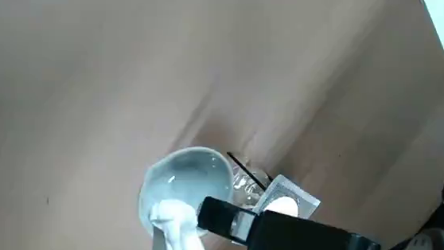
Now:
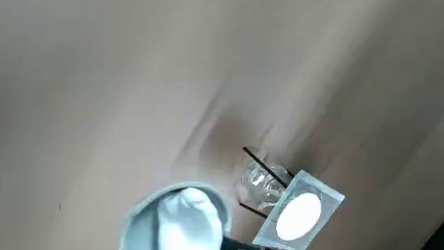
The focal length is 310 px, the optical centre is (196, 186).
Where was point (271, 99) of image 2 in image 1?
[255, 107]
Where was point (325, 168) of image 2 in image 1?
[304, 176]
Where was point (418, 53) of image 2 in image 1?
[392, 73]
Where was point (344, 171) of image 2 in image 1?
[323, 180]
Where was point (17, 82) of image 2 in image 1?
[14, 75]
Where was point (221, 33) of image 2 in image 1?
[211, 42]
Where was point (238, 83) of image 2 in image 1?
[224, 90]
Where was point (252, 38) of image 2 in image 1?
[239, 49]
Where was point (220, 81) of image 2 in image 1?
[207, 87]
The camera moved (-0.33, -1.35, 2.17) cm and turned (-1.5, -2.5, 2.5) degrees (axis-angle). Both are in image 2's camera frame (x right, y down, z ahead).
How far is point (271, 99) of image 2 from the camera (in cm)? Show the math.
Same point in image 1: (255, 107)
Lens distortion: small
With the camera's turn undone = (255, 107) rotated by (1.5, 2.5, -2.5) degrees = (266, 95)
Parallax in x = 266 - 271 = -5 px, too small to triangulate
Depth ≈ 48.8 cm
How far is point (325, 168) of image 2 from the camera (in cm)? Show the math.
Same point in image 1: (304, 176)
Lens distortion: small
With the camera's turn undone = (304, 176) rotated by (1.5, 2.5, -2.5) degrees = (319, 163)
Parallax in x = 319 - 325 = -6 px, too small to triangulate
Depth ≈ 60.8 cm
